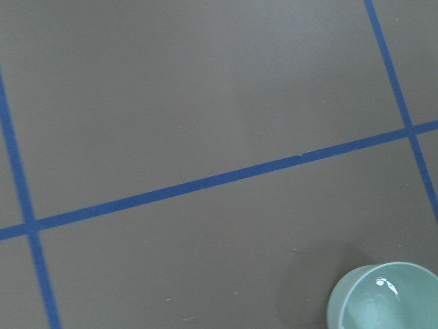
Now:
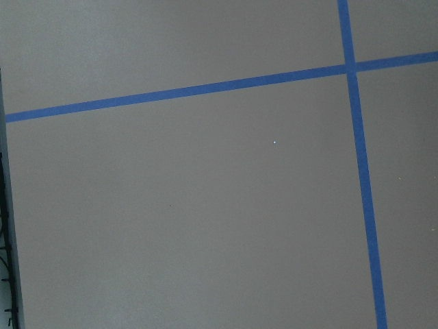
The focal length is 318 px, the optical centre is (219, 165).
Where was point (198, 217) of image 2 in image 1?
out of view
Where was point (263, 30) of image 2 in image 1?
out of view
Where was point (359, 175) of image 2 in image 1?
out of view
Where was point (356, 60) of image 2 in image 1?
[37, 218]
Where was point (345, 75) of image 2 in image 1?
[24, 236]
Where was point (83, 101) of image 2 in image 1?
out of view
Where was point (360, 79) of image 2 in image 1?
[43, 239]
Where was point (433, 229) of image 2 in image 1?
out of view
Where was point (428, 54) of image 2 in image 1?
[116, 203]
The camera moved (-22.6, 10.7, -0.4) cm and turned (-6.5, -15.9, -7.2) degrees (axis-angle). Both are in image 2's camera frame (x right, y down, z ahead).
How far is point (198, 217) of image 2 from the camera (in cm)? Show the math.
Match in image 1: out of view, so can't triangulate
Depth ~ 35.3 cm
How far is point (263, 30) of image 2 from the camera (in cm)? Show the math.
Match in image 1: out of view, so can't triangulate
Depth ~ 34.3 cm
